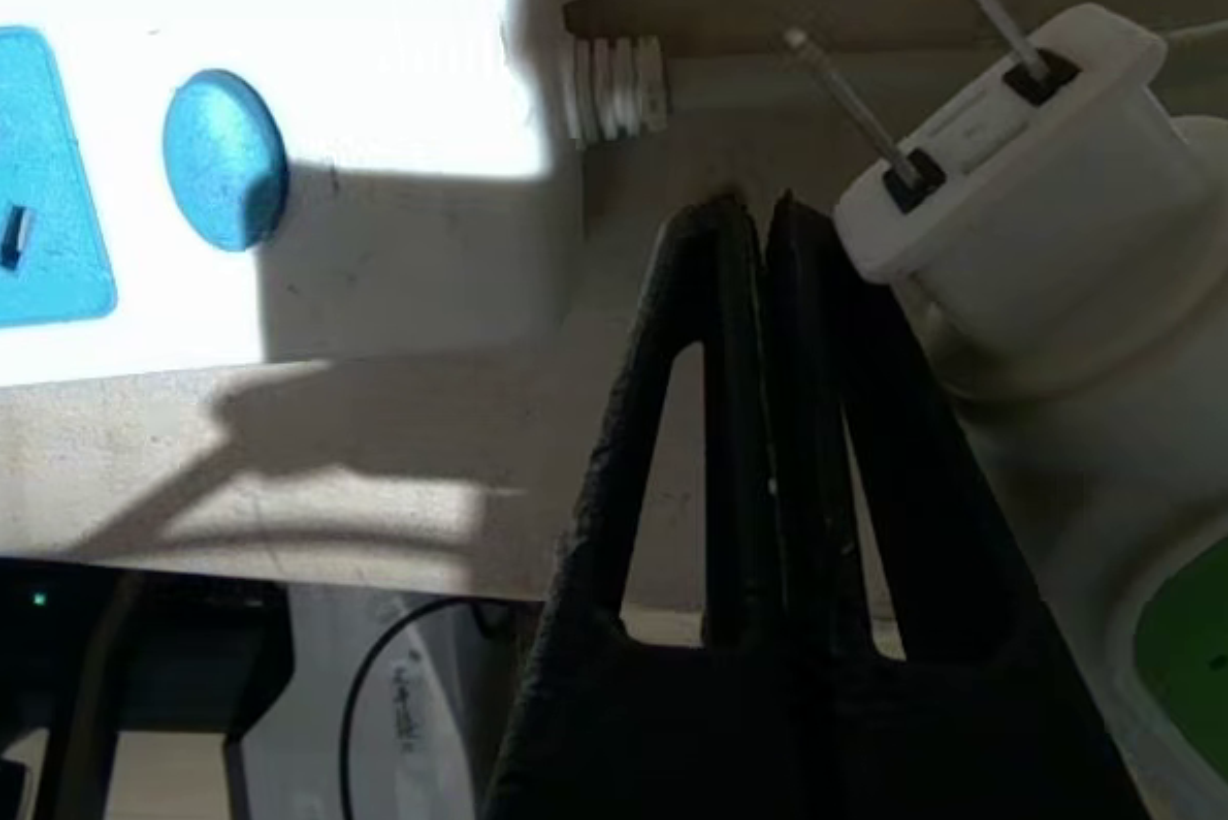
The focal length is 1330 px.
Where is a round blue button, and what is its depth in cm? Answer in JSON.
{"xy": [223, 145], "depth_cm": 15.3}
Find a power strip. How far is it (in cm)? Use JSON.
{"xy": [122, 139], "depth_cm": 15.4}
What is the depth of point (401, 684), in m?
0.83
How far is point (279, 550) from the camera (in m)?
0.22
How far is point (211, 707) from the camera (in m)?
1.02
